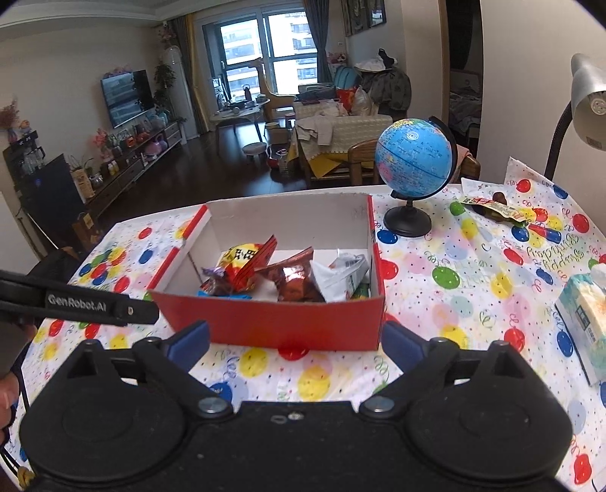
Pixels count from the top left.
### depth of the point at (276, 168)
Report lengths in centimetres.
269.5 centimetres

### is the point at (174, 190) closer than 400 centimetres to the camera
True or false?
true

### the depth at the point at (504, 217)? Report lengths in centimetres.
45.3 centimetres

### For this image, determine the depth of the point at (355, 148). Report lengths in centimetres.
85.4 centimetres

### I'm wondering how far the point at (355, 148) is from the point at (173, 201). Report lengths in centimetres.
214.1 centimetres

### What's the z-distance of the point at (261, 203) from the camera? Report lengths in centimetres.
45.2 centimetres

